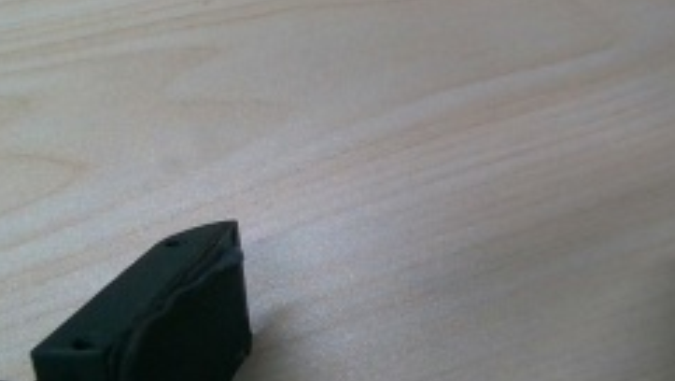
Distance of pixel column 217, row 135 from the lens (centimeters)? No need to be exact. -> 13
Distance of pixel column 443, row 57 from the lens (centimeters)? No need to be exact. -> 14
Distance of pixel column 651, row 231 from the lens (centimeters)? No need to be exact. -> 11
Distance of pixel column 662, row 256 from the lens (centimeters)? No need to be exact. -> 10
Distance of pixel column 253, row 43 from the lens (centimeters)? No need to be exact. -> 14
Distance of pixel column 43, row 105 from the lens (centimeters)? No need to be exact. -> 14
